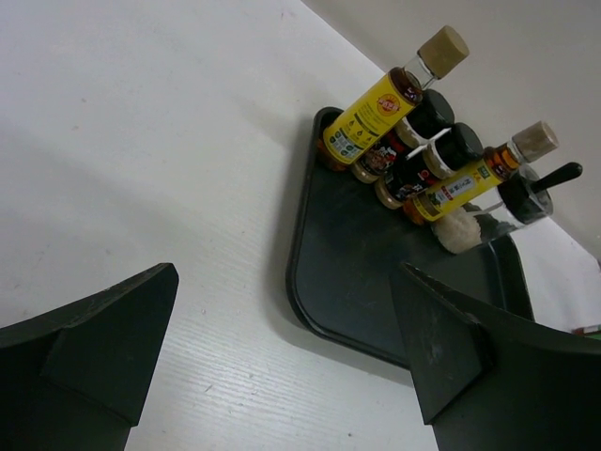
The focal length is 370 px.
Prompt: Need to know: does aligning with the tray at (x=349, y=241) require a leftward move of the jaws? (Y/N)
Response: N.

Prompt: Sideways adjustment for the round dark cap at (x=433, y=116)?
Response: I'd say 125 mm to the right.

Prompt: Along the gripper's pointing direction, would the round dark cap at (x=433, y=116) lie beyond a 340 mm advance? (Y/N)
Response: N.

Prompt: How much reach is still needed along the approach axis to get level with the tray?
Response: I'd say 125 mm.

